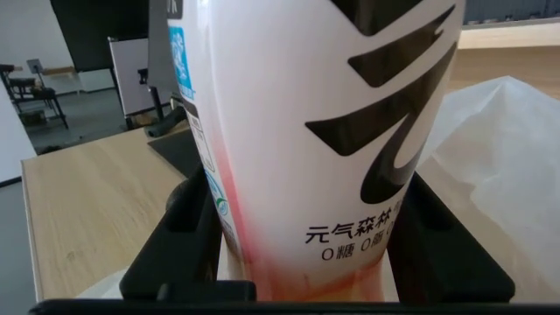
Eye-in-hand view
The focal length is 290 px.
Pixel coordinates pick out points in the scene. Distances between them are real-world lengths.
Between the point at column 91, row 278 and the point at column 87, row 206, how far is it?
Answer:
approximately 17.6 centimeters
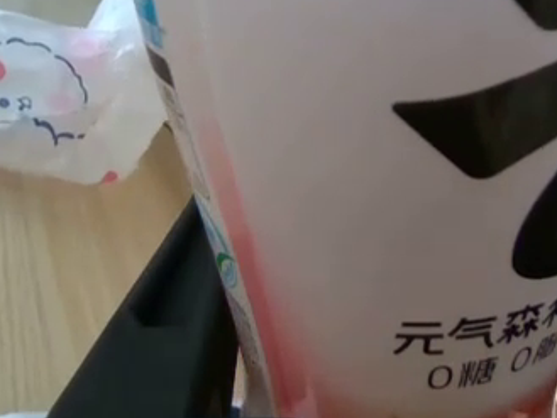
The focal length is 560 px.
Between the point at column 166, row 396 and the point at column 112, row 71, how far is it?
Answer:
approximately 27.5 centimeters
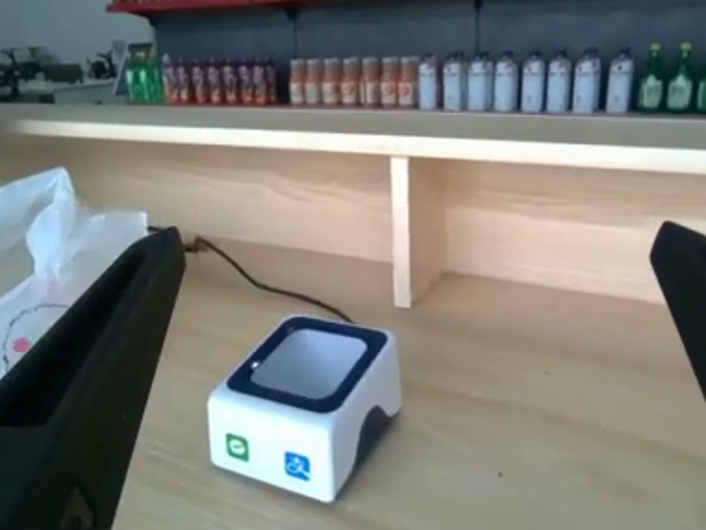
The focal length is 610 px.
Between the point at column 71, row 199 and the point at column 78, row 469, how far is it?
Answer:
approximately 55.9 centimeters
